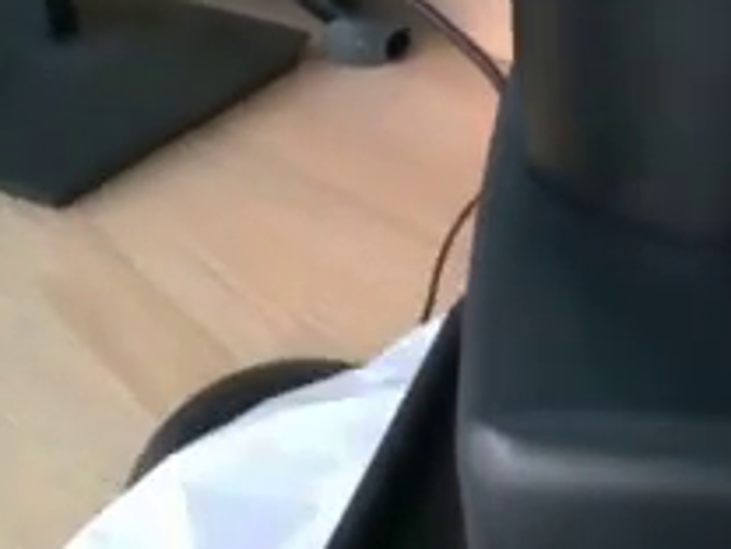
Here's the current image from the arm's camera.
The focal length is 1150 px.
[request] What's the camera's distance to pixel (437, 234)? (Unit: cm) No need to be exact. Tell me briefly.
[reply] Roughly 47 cm from the viewpoint.
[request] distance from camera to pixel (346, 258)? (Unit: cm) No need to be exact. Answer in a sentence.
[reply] Its depth is about 45 cm.
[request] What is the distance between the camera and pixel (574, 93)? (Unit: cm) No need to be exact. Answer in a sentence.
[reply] It's 7 cm away.
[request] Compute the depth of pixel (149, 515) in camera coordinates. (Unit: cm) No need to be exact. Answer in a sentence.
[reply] That's 14 cm.
